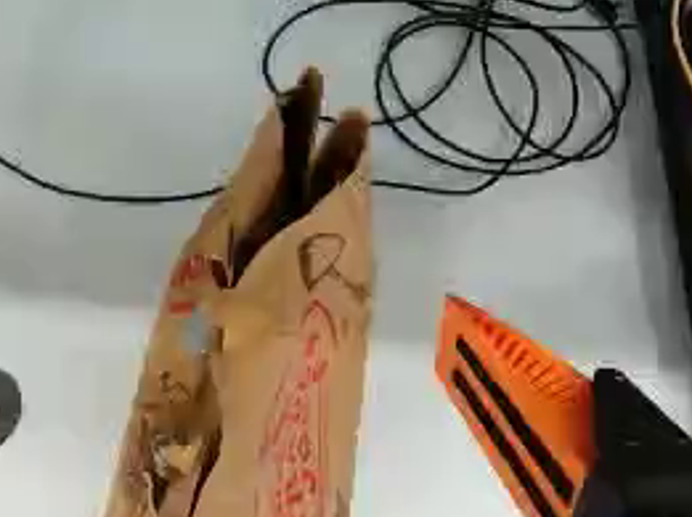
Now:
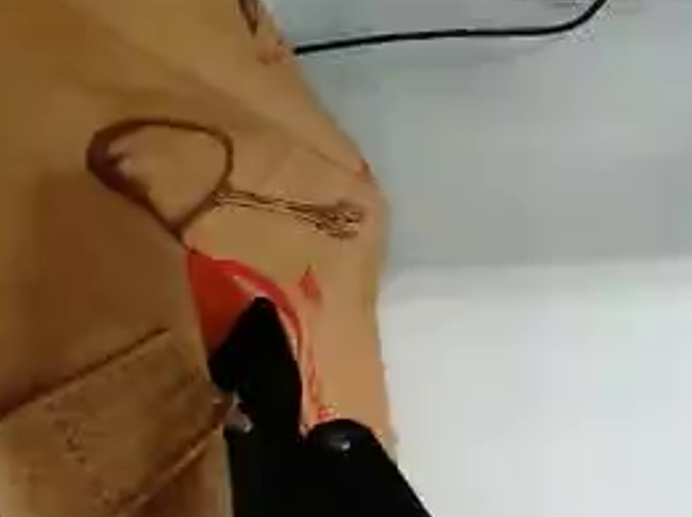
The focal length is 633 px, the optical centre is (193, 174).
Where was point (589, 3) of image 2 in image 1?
[488, 178]
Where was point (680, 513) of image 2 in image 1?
[487, 515]
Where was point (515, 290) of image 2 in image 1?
[407, 357]
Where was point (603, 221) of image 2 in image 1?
hidden
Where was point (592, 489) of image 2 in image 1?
[434, 490]
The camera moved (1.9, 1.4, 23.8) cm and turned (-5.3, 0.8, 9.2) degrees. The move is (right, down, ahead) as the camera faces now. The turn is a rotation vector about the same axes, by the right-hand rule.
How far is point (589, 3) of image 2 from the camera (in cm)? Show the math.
Match in image 1: (488, 178)
Lens distortion: small
Without the rotation = (488, 178) rotated by (5.3, -0.8, -9.2) degrees = (472, 73)
Disparity in x = 472 − 589 = -117 px
Pixels from centre = 472 − 193 = 279 px
Depth = (focal length × move right − pixels from centre × move ahead) ÷ disparity = (633 × 1.9 − 279 × 23.8) ÷ (-117) = (1202.7 − 6640.2) ÷ (-117) = -5437.5 ÷ (-117) = 46.5 cm
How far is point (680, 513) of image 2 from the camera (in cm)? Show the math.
Match in image 1: (487, 515)
Lens distortion: too large to triangulate
Depth by eye ≈ 35.9 cm
